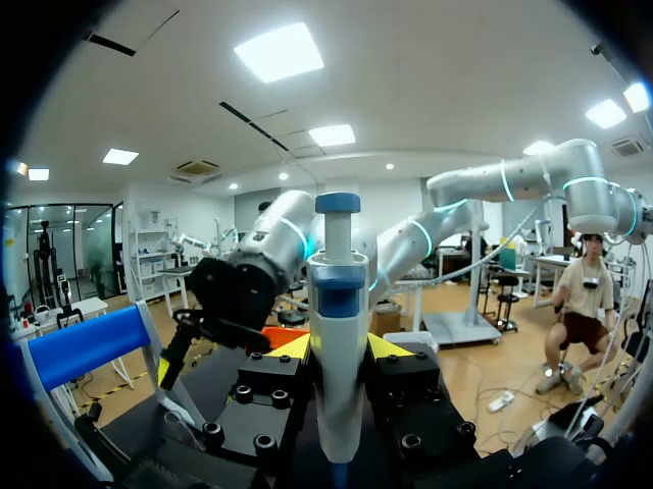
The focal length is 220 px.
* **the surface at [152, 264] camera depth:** 321.2 centimetres
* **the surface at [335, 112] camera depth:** 224.1 centimetres
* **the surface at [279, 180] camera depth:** 493.6 centimetres
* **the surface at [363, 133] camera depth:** 289.4 centimetres
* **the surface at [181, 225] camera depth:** 413.7 centimetres
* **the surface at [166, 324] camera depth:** 233.7 centimetres
